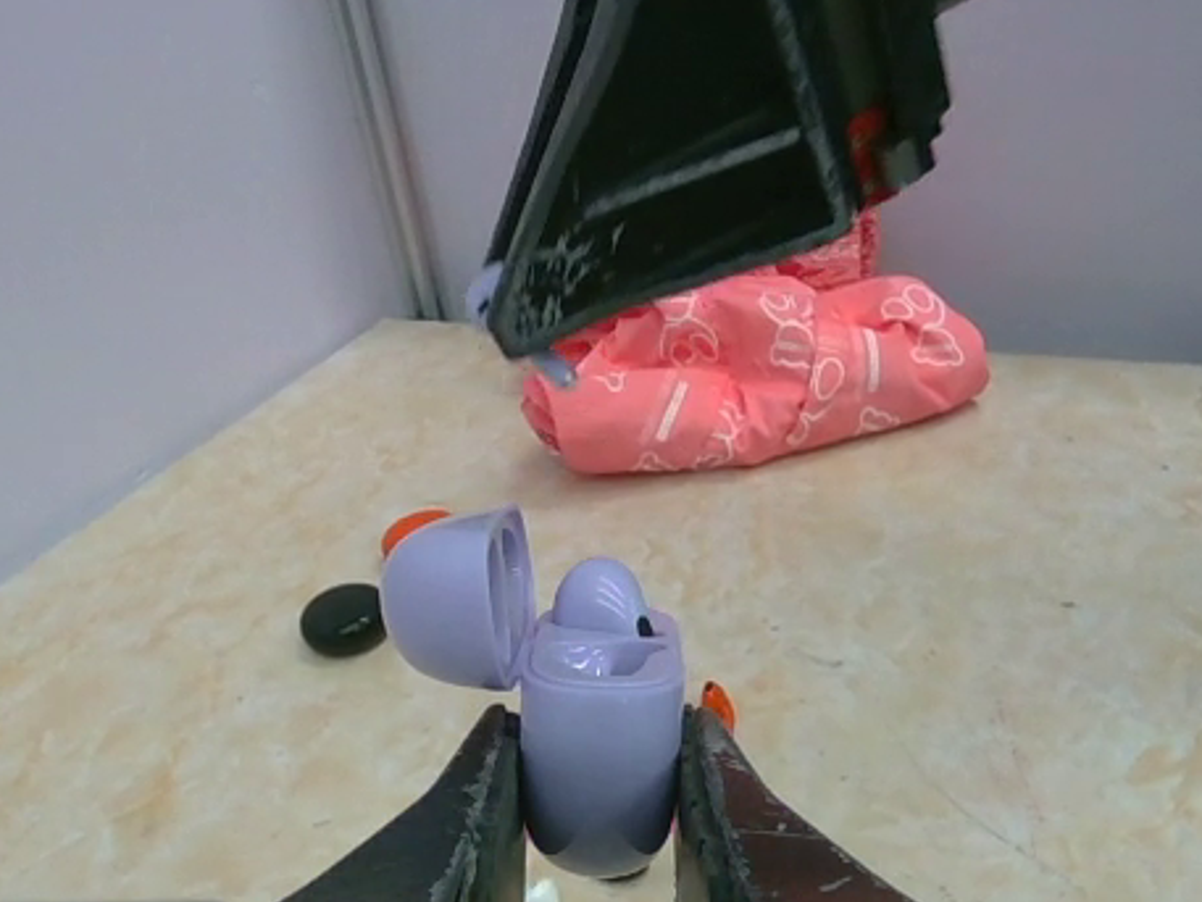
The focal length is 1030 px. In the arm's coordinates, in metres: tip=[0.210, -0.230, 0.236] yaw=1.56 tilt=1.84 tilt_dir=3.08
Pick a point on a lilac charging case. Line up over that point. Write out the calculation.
Lilac charging case: at (601, 679)
Going straight down, the gripper lands at: (606, 735)
Gap right in the image ~ 0.004 m
Gap up in the image ~ -0.019 m (measured in the arm's xy plane; from this camera angle, the point appears above the landing spot)
Image right, in the arm's axes = (cos(yaw), sin(yaw)) = (cos(1.56), sin(1.56)) = (0.011, 1.000)
Image up, in the arm's axes = (-sin(yaw), cos(yaw)) = (-1.000, 0.011)
Move = gap right * image right + gap up * image up = 0.004 * (0.011, 1.000) + (-0.019) * (-1.000, 0.011) = (0.019, 0.004) m
New position = tip + move = (0.210, -0.230) + (0.019, 0.004) = (0.229, -0.226) m
Distance to move = sqrt(0.019**2 + 0.004**2) = 0.019 m
Lined up to begin with (within 0.02 m)? 0.019 < 0.02, so yes
